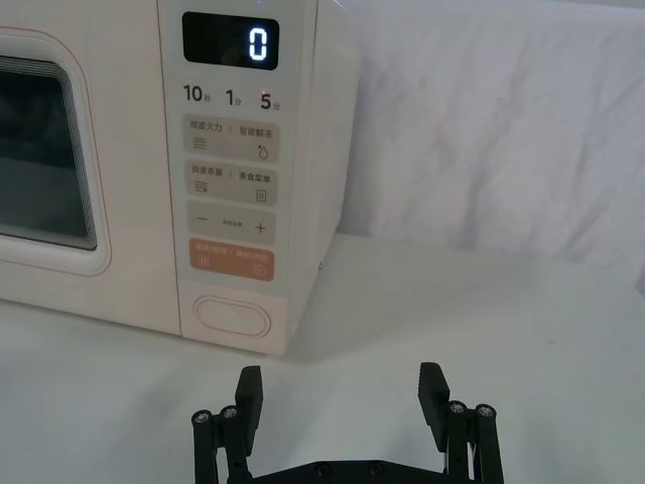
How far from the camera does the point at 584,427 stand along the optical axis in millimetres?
276

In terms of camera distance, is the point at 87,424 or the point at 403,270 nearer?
the point at 87,424

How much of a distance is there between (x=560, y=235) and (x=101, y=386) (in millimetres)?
596

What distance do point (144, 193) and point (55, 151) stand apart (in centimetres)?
6.7

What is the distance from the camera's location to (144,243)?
10.54 inches

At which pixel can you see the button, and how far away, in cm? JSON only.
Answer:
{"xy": [233, 316], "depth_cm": 28.0}

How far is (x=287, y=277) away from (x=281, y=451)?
0.344 ft

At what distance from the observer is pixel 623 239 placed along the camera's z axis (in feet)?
1.858

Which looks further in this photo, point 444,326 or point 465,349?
point 444,326

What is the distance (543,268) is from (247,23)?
0.455 meters

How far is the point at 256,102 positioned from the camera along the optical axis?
0.215 meters

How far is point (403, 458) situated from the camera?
0.242m

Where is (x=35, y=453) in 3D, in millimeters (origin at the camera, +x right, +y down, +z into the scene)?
(-160, 117, 220)

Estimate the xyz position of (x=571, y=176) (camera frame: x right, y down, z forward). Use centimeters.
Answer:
(34.4, -9.3, 54.2)

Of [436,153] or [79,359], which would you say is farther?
[436,153]

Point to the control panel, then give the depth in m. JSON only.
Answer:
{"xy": [233, 180], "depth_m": 0.236}

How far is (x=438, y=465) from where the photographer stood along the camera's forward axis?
0.240 m

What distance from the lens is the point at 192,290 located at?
276mm

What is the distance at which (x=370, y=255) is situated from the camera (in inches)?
18.84

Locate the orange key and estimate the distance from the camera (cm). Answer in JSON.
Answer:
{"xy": [231, 261], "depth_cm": 26.0}
